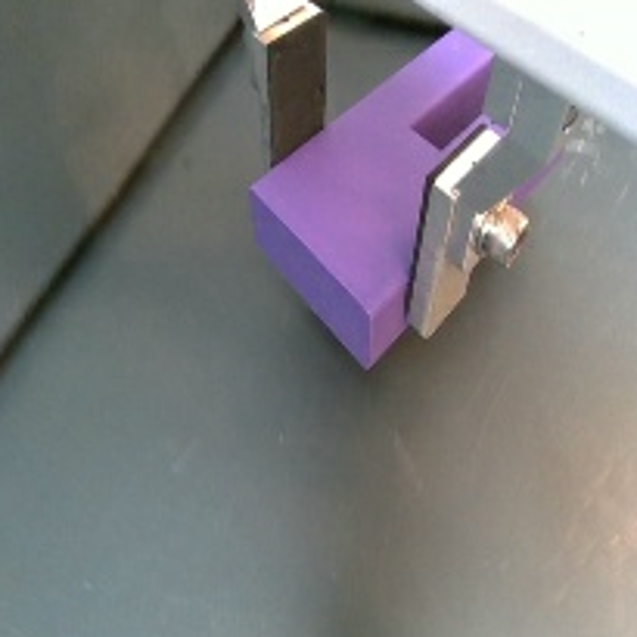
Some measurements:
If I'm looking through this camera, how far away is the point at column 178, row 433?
Approximately 6.1 in.
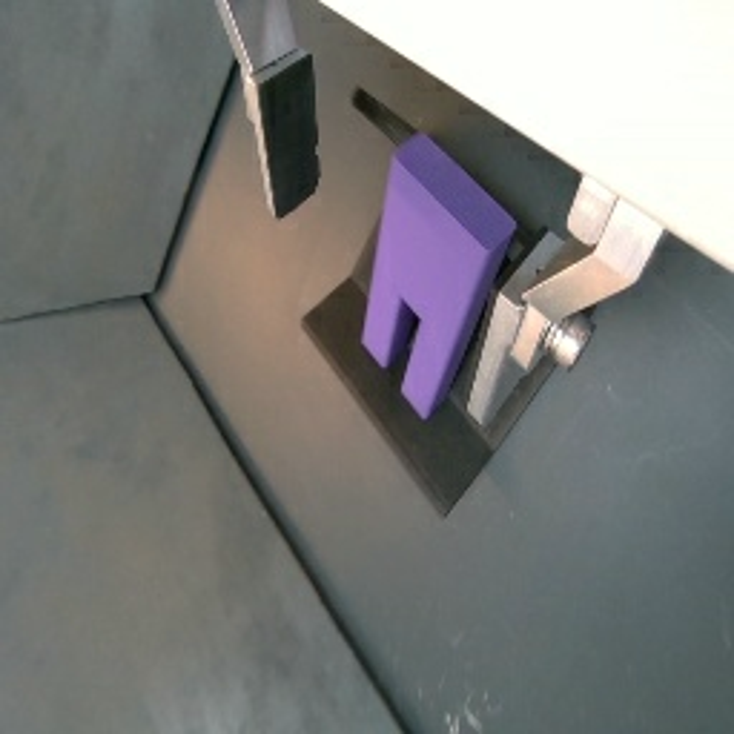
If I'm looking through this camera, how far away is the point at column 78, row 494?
Approximately 13.4 in.
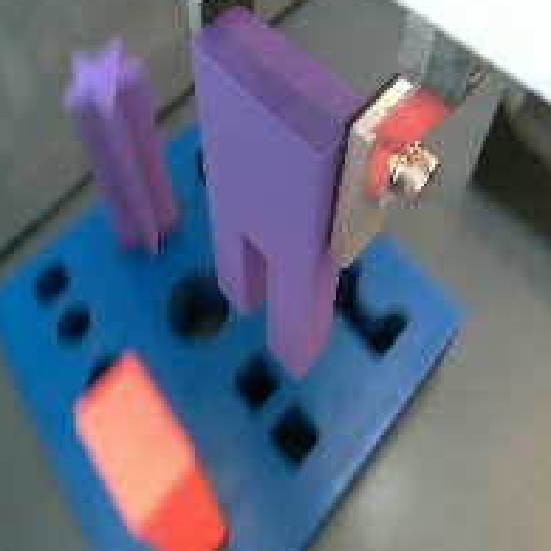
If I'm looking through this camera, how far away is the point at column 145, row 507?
Approximately 5.6 in.
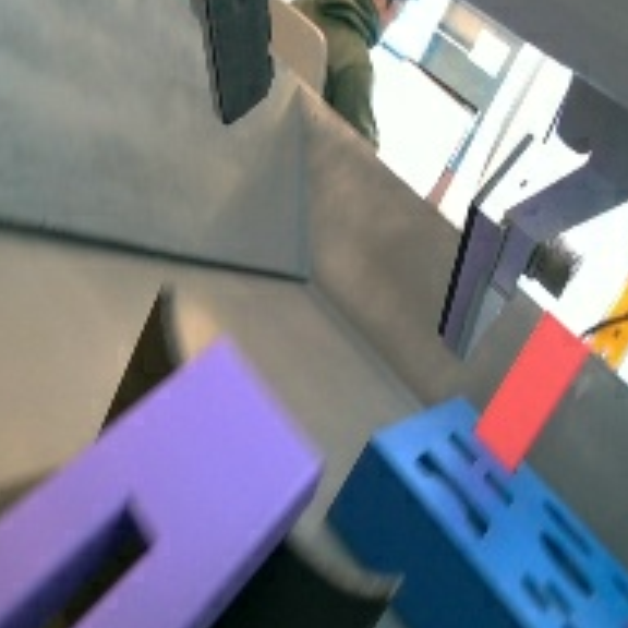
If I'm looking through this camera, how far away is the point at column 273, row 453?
Approximately 6.5 in.
